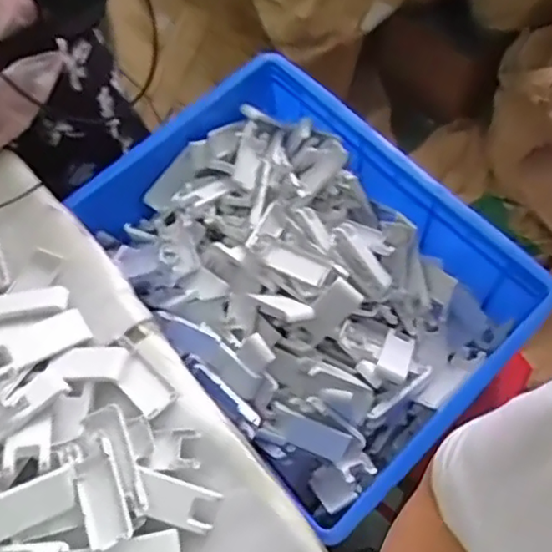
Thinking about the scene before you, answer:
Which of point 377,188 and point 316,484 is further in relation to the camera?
point 377,188

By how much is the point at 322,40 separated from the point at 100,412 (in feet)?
3.172

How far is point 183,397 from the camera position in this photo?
0.618 metres

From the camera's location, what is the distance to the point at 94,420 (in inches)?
22.76

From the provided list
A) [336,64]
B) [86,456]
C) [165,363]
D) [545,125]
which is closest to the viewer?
[86,456]

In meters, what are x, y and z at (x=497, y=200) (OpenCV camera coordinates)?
(0.520, -0.177, 1.402)

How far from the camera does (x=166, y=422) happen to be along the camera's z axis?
1.982ft

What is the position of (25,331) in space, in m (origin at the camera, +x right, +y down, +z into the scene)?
(-0.258, 0.058, 0.646)

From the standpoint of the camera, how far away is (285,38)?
1.288 meters

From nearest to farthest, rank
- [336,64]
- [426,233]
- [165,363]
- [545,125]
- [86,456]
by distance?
[86,456] → [165,363] → [426,233] → [545,125] → [336,64]

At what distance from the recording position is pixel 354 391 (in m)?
0.723

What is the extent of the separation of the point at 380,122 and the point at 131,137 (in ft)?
2.936

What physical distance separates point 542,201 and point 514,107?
0.239m

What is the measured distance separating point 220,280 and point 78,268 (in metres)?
0.170

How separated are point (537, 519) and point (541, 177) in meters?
1.151

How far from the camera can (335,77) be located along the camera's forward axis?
1.538m

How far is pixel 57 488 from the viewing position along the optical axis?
1.808 ft

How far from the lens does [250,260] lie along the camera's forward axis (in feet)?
2.446

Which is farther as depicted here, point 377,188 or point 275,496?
point 377,188

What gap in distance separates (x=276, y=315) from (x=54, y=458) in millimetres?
271

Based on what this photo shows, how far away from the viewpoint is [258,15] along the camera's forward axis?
129.5 cm

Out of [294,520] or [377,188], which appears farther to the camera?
[377,188]

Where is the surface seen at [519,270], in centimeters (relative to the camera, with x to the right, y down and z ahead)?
(29.2, -0.7, 71.3)
